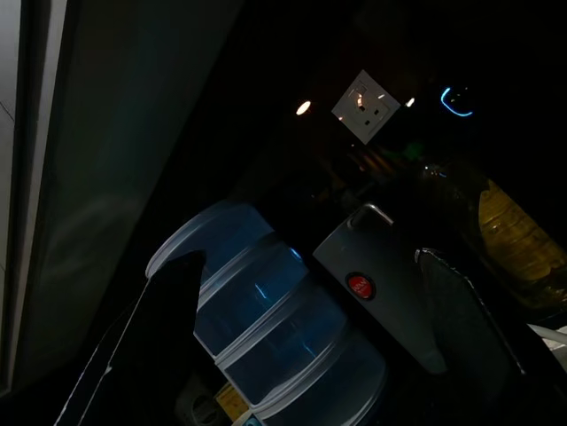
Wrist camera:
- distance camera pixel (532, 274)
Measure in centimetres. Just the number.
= 45.5
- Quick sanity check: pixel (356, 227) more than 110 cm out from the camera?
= no
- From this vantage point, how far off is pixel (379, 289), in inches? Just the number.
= 20.0
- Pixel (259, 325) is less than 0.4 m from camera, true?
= no
